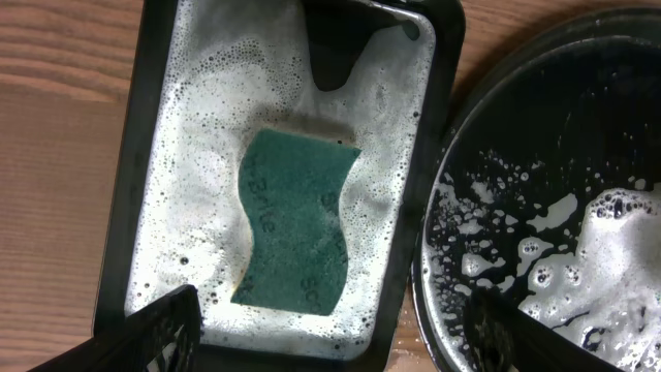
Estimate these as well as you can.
At what distance from the camera does pixel (458, 135) appear? I need it in cm.
Roughly 25.1 centimeters.

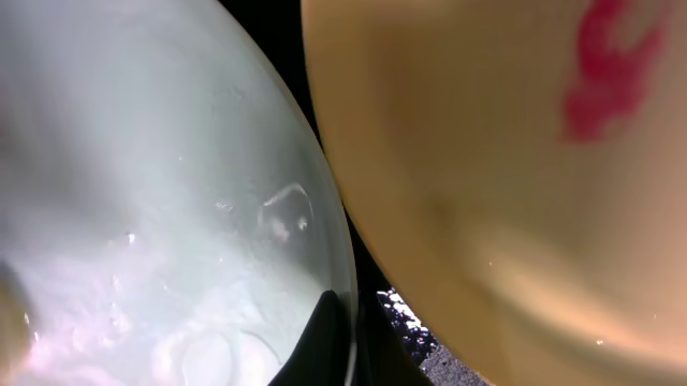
At what distance from the camera does pixel (30, 62) appear? I need it in cm.
Roughly 9.2 centimeters.

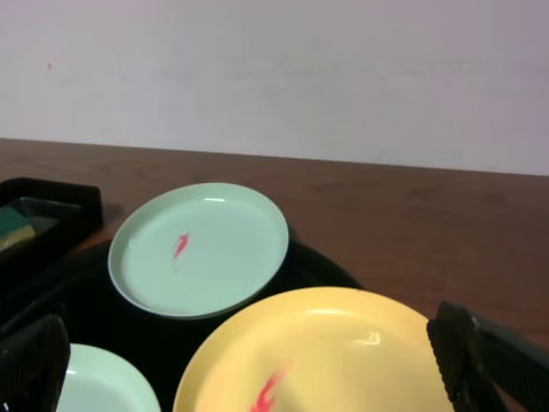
At what distance from the camera does pixel (507, 185) appear? I need it in cm.
Roughly 53.1 centimeters.

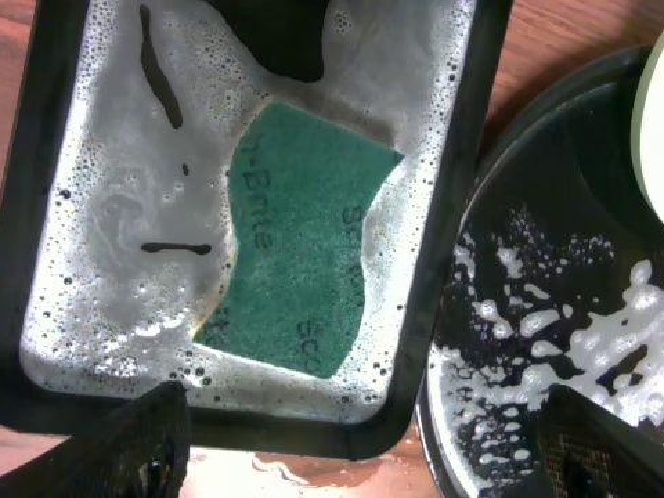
At what distance from the camera does pixel (56, 252) appear? I need it in cm.
Roughly 20.6 centimeters.

